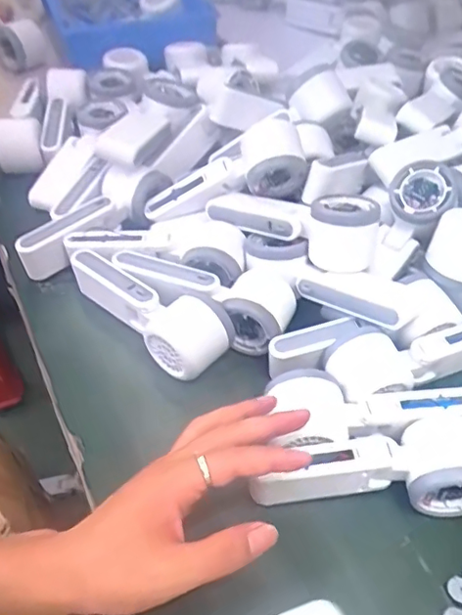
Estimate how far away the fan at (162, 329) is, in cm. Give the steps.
Edges: (77, 250), (205, 371)
Actual size ≈ 15.2 cm
Size in the image = √((205 - 77)² + (371 - 250)²) = 176 px
Focal length ≈ 550 px
Depth = focal length · actual size / size in the image = 550 · 15.2 / 176 = 47.5 cm
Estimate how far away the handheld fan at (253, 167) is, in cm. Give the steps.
Edges: (150, 221), (289, 122)
Actual size ≈ 17.0 cm
Size in the image = √((289 - 150)² + (221 - 122)²) = 171 px
Depth = focal length · actual size / size in the image = 550 · 17.0 / 171 = 54.7 cm
